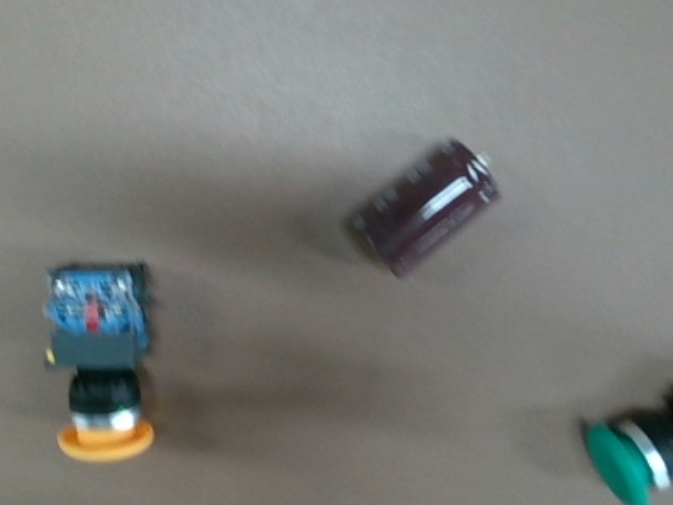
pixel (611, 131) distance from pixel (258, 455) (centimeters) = 20
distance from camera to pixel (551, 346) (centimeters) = 29
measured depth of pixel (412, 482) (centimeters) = 30
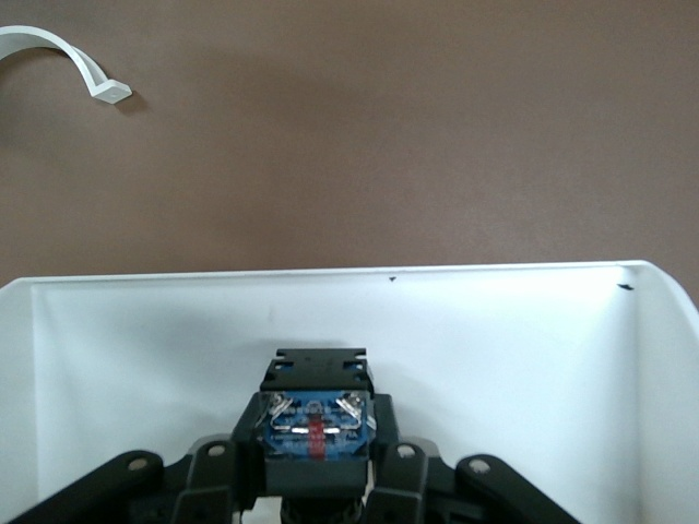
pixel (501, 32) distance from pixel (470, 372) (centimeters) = 32
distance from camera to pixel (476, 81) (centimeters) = 37
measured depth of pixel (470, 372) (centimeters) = 18
